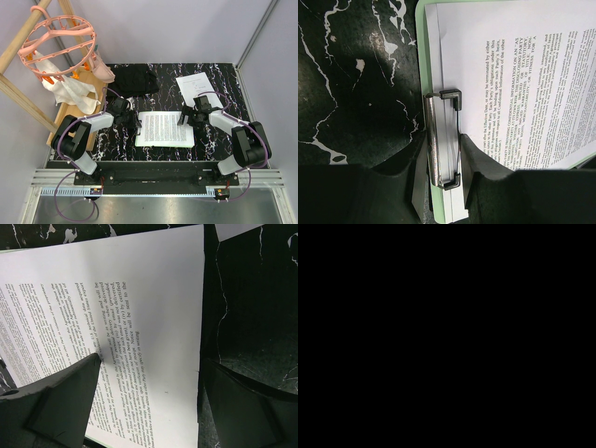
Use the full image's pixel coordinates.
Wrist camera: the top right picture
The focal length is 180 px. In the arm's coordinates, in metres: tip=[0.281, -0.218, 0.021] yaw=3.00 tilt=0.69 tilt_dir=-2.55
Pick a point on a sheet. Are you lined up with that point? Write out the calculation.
Sheet: at (516, 70)
Spot straight below the gripper: (445, 136)
Gap right in the picture ≈ 0.067 m
Gap up in the picture ≈ 0.050 m
Picture right, in the arm's axes = (cos(yaw), sin(yaw)) = (cos(3.00), sin(3.00)) = (-0.990, 0.141)
Picture up, in the arm's axes = (-sin(yaw), cos(yaw)) = (-0.141, -0.990)
Move = gap right * picture right + gap up * picture up = 0.067 * (-0.990, 0.141) + 0.050 * (-0.141, -0.990) = (-0.073, -0.040) m
Target = tip + move = (0.281, -0.218) + (-0.073, -0.040) = (0.208, -0.258) m
Distance to move = sqrt((-0.073)^2 + (-0.040)^2) = 0.083 m
Lined up (within 0.02 m)? 0.083 >= 0.02, so no
